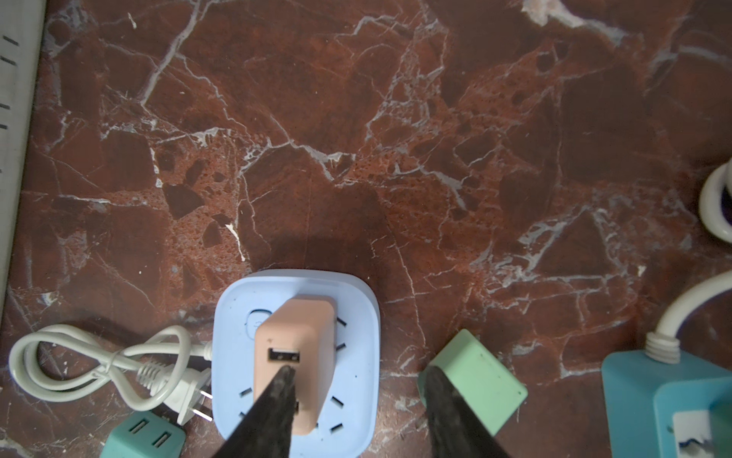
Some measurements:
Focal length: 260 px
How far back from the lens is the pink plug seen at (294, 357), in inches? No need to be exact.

~4 inches

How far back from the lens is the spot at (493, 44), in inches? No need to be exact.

~6 inches

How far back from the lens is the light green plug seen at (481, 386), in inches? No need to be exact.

~6 inches

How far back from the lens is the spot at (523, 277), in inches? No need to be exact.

~6 inches

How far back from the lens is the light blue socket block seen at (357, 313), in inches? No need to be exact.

~6 inches

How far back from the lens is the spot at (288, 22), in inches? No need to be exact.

~7 inches

